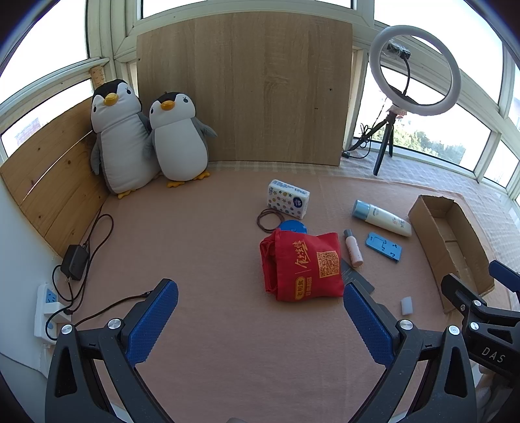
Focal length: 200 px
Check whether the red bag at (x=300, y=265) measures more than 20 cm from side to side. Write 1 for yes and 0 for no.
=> 0
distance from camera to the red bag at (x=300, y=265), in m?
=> Looks like 0.256 m.
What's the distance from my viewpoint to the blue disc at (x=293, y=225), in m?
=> It's 0.349 m away.
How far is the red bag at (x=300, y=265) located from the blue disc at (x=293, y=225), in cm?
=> roughly 10.6 cm
